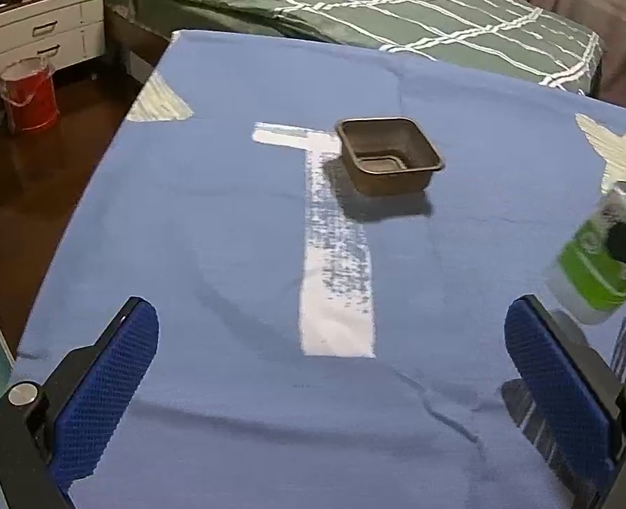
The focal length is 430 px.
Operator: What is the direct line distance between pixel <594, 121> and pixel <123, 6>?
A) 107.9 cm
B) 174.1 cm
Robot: B
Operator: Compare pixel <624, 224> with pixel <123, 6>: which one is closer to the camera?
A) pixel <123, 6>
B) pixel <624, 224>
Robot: B
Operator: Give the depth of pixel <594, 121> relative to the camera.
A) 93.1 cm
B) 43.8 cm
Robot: B
